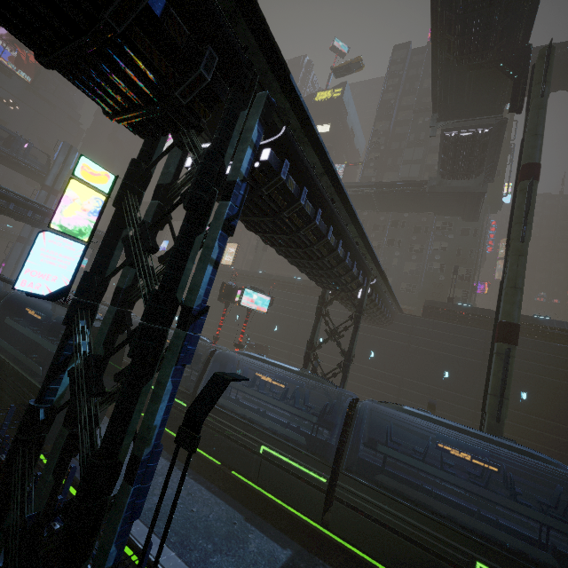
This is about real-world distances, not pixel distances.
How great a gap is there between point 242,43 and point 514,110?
2040 cm

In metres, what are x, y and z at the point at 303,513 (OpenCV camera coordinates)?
(0.86, 10.31, 12.76)

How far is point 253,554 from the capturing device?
1009 cm

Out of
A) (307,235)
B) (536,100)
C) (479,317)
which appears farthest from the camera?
(479,317)

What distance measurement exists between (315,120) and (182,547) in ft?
214

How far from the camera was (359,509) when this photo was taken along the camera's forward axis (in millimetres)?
10680

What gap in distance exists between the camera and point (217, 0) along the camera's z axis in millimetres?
5301

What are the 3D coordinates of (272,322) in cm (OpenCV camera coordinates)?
(-149, 481, 3541)

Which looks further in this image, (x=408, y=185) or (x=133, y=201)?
(x=408, y=185)

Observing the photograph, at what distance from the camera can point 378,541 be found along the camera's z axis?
33.6ft

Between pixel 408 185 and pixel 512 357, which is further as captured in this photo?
pixel 408 185

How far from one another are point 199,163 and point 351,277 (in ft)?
37.4

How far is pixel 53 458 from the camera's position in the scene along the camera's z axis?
655 centimetres

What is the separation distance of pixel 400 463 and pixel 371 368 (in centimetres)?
886

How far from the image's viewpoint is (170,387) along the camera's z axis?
5.74m

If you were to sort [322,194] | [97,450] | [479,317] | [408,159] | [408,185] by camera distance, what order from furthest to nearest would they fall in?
[408,159] → [408,185] → [479,317] → [322,194] → [97,450]

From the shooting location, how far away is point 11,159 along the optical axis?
140ft

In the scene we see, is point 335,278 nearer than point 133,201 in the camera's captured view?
No

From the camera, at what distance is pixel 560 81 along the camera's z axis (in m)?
31.0

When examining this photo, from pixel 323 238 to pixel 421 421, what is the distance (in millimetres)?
22603

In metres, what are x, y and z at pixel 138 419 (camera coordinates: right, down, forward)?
(-2.67, 2.48, 5.20)

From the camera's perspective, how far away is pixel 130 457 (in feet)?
18.1

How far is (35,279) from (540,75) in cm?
2594
